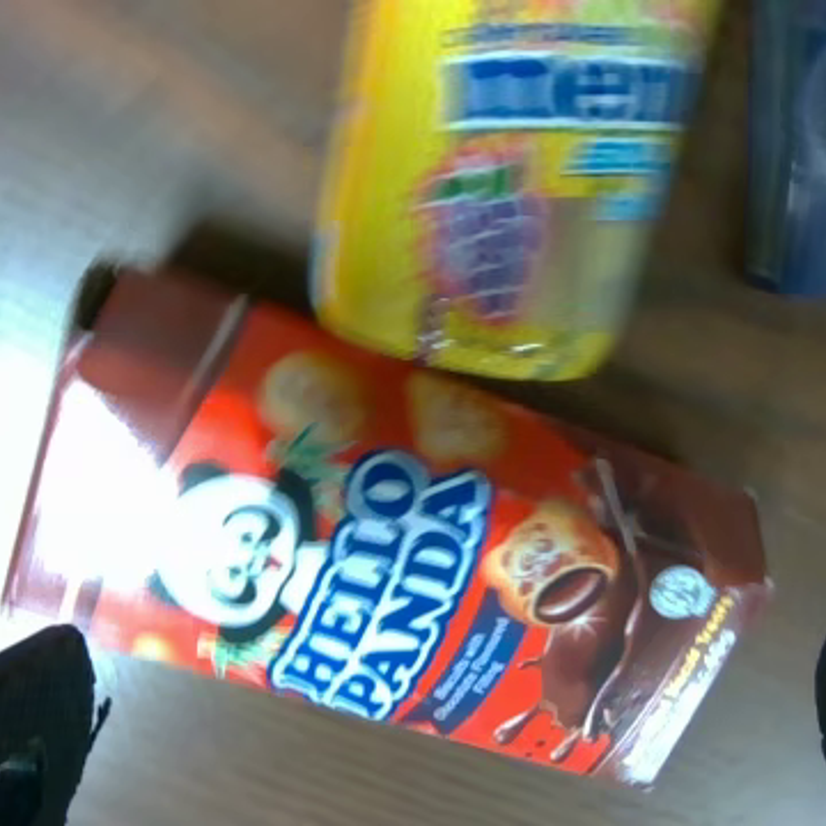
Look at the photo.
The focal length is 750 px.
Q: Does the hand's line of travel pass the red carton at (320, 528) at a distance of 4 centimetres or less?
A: yes
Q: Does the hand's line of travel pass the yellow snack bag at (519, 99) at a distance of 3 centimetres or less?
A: no
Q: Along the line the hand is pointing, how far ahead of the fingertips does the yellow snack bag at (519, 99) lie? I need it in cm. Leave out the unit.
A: 4.7
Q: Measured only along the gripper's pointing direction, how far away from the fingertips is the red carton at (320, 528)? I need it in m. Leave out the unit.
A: 0.042
